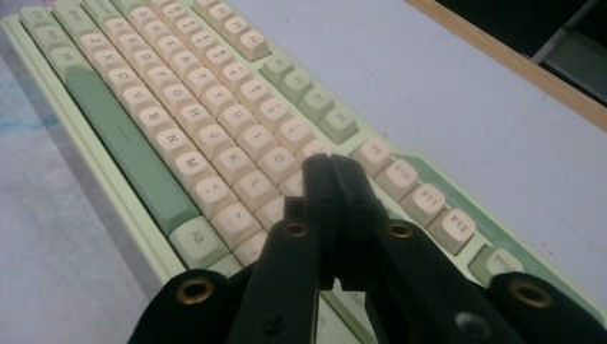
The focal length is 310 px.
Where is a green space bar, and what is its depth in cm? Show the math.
Pixel: (171, 208)
Edge pixels: (113, 156), (142, 135)
Size in the image = √((142 - 113)² + (156 - 135)²) = 36 px
Actual size ≈ 1.7 cm
Distance from the camera = focal length × actual size / size in the image = 310 × 1.7 / 36 = 14.6 cm
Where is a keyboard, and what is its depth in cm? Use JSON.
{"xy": [196, 113], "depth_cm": 17.4}
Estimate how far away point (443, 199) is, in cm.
15.9
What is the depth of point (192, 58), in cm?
19.7
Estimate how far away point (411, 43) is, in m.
0.324
